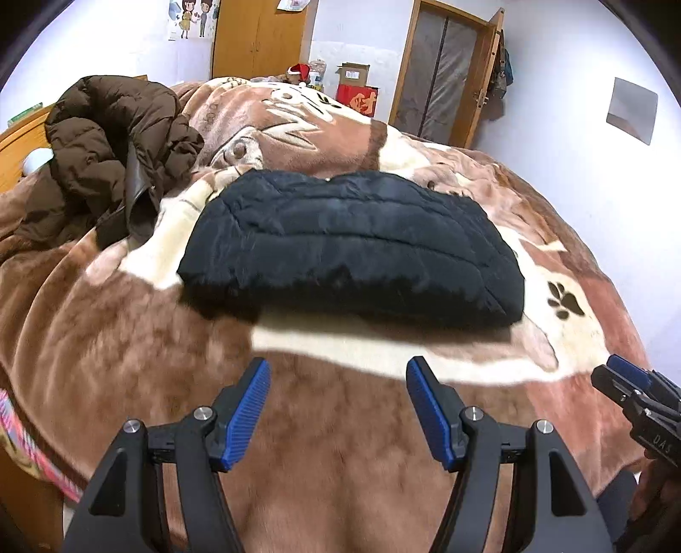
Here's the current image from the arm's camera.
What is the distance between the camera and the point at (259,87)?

548 millimeters

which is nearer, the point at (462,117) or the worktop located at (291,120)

not in the image

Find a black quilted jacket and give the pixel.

(349,247)

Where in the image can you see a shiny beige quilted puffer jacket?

shiny beige quilted puffer jacket not visible

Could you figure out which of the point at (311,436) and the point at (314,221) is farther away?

the point at (314,221)

